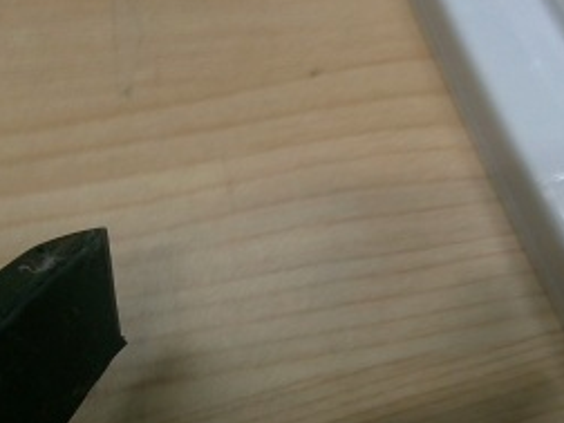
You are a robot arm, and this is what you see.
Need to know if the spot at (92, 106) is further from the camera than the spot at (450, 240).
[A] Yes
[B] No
A

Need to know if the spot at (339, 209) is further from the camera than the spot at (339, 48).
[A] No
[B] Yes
A

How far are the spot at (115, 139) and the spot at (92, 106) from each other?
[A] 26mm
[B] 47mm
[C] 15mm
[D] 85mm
C

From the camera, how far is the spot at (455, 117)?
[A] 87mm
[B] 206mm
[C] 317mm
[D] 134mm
D

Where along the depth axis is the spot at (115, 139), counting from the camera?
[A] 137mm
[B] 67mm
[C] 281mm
A

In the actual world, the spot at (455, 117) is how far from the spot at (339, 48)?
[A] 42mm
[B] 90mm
A

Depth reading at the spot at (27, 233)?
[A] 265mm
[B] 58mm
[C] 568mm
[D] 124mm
D

